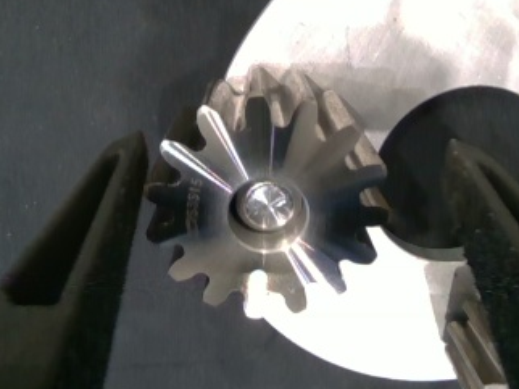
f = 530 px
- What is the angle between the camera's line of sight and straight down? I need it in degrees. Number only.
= 25
